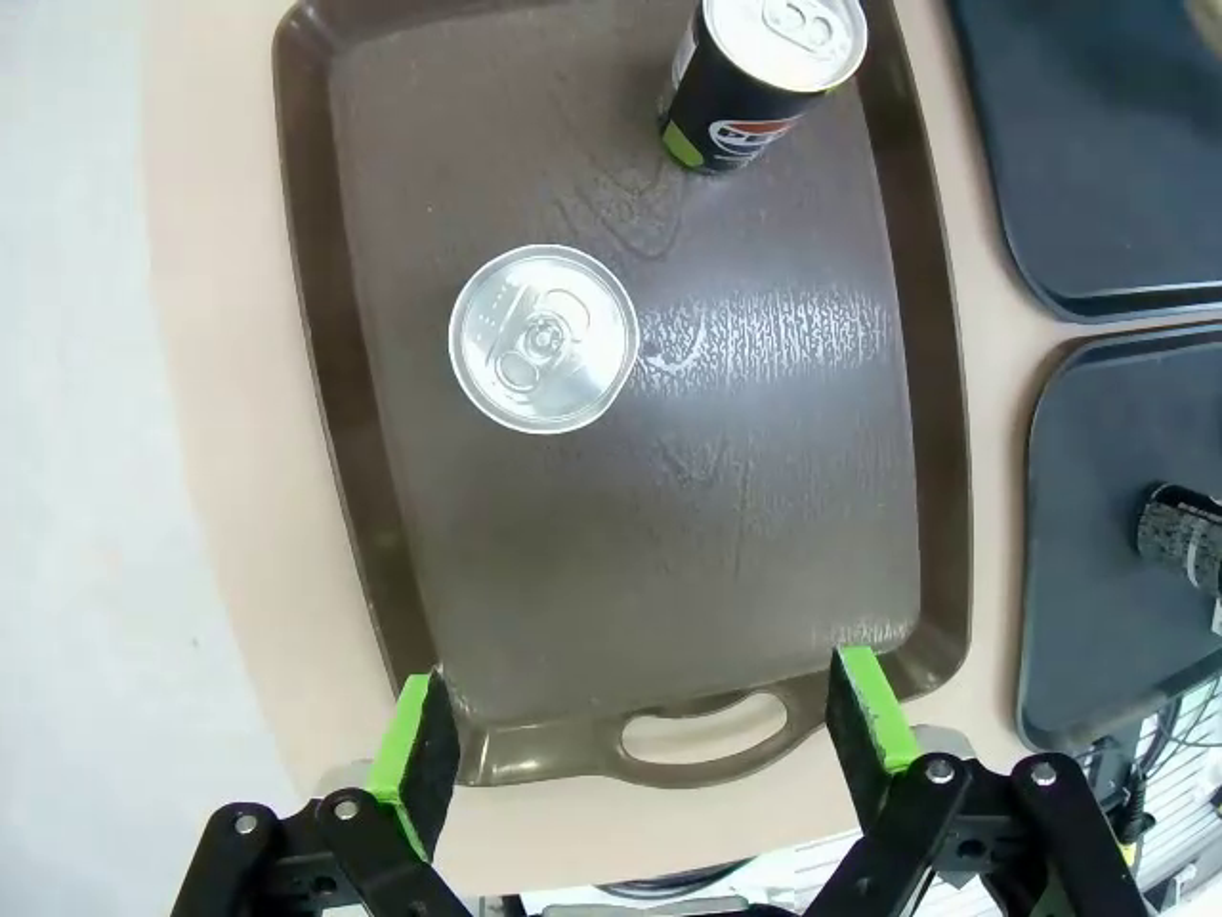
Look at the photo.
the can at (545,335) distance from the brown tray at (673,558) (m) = 0.168
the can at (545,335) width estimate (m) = 0.052
